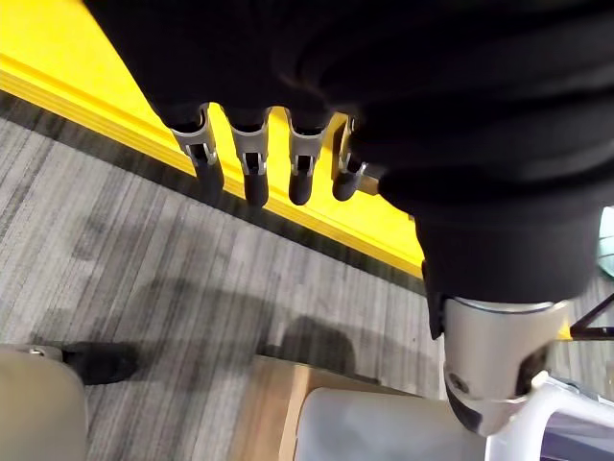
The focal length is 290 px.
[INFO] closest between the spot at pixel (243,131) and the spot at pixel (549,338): The spot at pixel (549,338).
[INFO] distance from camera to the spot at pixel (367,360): 72.1 centimeters.
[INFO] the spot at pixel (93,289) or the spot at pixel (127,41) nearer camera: The spot at pixel (127,41).
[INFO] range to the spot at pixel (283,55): 6.2 centimeters.
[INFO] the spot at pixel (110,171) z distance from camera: 54.9 centimeters.
